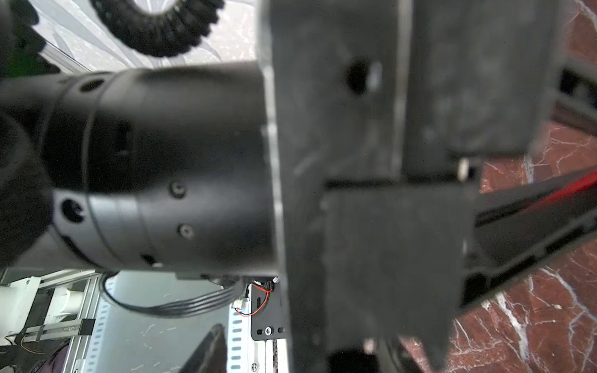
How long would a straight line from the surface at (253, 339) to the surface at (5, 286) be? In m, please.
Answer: My estimate is 0.774 meters.
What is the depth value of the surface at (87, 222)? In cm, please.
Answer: Somewhere near 6.4 centimeters.
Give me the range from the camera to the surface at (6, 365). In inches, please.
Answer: It's 28.4 inches away.
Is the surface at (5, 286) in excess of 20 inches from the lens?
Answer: yep
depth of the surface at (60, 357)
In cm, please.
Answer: 64.1 centimeters.
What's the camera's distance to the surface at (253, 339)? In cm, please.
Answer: It's about 38.7 centimeters away.
